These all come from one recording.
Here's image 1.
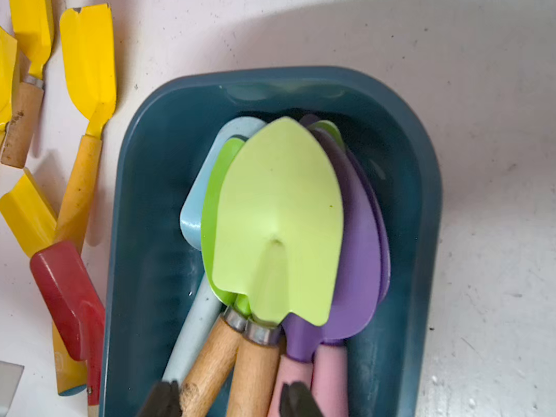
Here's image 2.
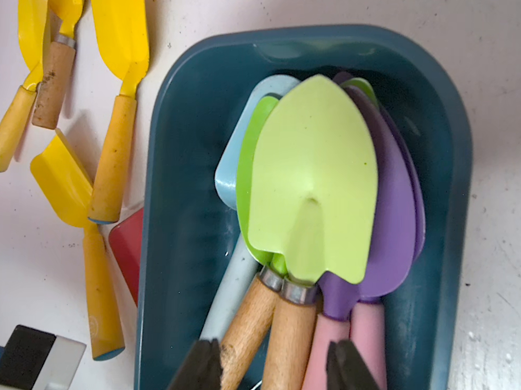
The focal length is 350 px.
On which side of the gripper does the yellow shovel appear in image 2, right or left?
Left
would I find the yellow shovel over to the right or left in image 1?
Left
